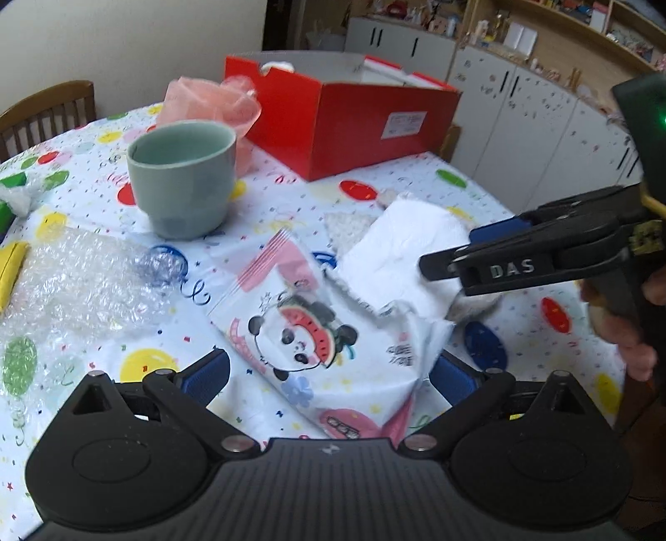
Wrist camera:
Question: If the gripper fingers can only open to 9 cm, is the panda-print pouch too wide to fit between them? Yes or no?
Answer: No.

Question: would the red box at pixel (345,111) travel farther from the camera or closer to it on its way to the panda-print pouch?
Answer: closer

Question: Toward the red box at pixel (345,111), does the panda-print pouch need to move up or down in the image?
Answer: up

